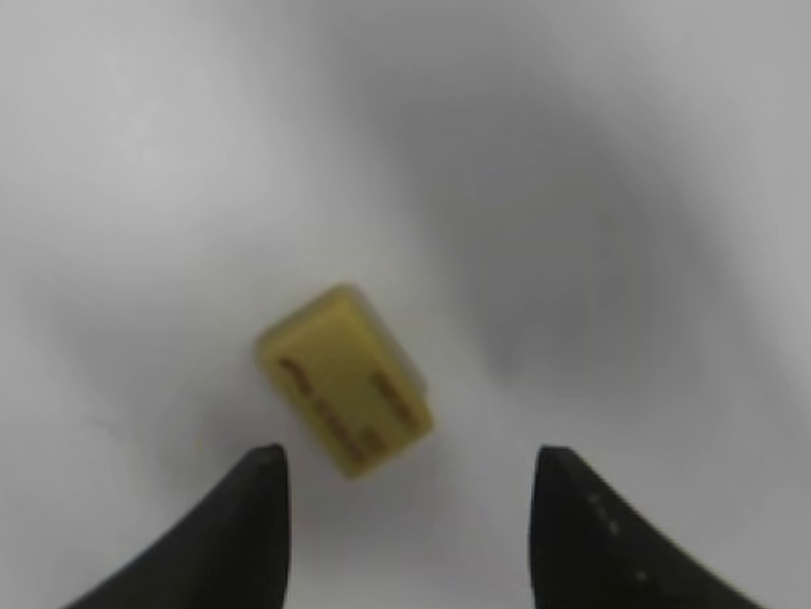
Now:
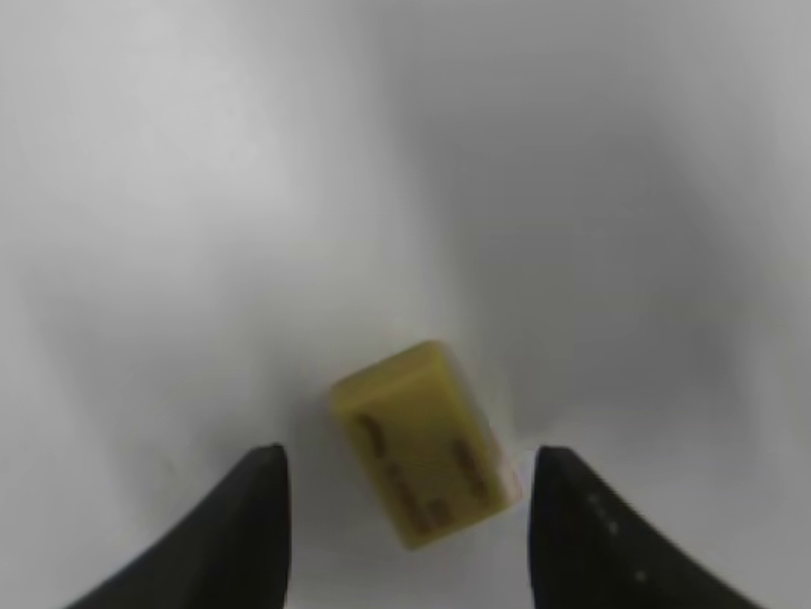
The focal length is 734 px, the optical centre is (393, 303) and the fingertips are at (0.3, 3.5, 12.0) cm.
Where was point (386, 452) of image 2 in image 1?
[312, 390]
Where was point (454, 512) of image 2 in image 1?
[384, 439]
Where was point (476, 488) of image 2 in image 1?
[400, 414]
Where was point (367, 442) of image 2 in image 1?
[292, 383]
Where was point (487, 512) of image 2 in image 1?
[413, 436]
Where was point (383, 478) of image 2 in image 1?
[313, 414]
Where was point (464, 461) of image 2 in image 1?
[385, 390]
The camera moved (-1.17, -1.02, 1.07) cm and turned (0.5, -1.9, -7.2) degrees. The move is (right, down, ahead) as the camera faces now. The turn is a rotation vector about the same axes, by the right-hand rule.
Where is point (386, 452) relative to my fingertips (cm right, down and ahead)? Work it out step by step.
In image 1: (312, 390)
Lens distortion: small
Corrected for the turn = (312, 390) rotated by (-0.5, 1.9, 7.2) degrees = (326, 387)
Shift in y = 387 − 452 = -65 px
Pixels from centre = 387 − 303 = 84 px
Depth = (focal length × move down − pixels from centre × move ahead) / shift = (734 × (-1.02) − 84 × 1.07) / (-65) = (-748.68 − 89.88) / (-65) = -838.56 / (-65) = 12.9 cm
Right of the camera = (x − centre x) × depth / focal length = (386 − 393) × 12.9 / 734 = -0.1 cm
Down from the camera = (y − centre y) × depth / focal length = (452 − 303) × 12.9 / 734 = 2.6 cm
From the fingertips = (right, down, depth) − fingertips = (-0.1, 2.6, 12.9) − (0.3, 3.5, 12.0) = (-0.4, -0.9, 0.9) cm
Would closing now pinch that exact spot? maybe
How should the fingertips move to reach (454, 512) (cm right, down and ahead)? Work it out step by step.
In image 1: (384, 439)
Lens distortion: small
Corrected for the turn = (384, 439) rotated by (-0.5, 1.9, 7.2) degrees = (391, 445)
Shift in y = 445 − 512 = -67 px
Pixels from centre = 445 − 303 = 142 px
Depth = (focal length × move down − pixels from centre × move ahead) / shift = (734 × (-1.02) − 142 × 1.07) / (-67) = (-748.68 − 151.94) / (-67) = -900.62 / (-67) = 13.4 cm
Right of the camera = (x − centre x) × depth / focal length = (454 − 393) × 13.4 / 734 = 1.1 cm
Down from the camera = (y − centre y) × depth / focal length = (512 − 303) × 13.4 / 734 = 3.8 cm
From the fingertips = (right, down, depth) − fingertips = (1.1, 3.8, 13.4) − (0.3, 3.5, 12.0) = (0.8, 0.3, 1.4) cm
Would closing now pinch that exact spot? maybe
